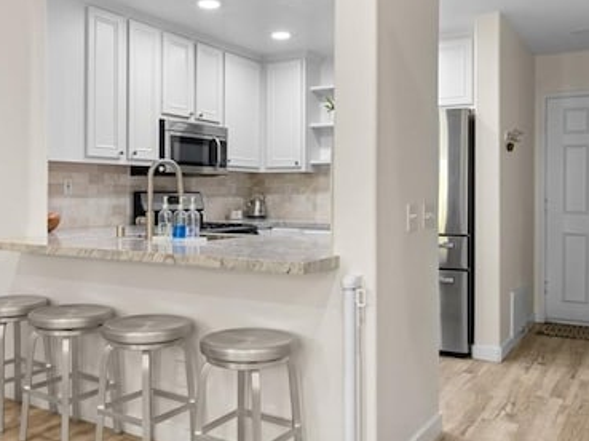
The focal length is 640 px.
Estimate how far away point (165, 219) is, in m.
3.457
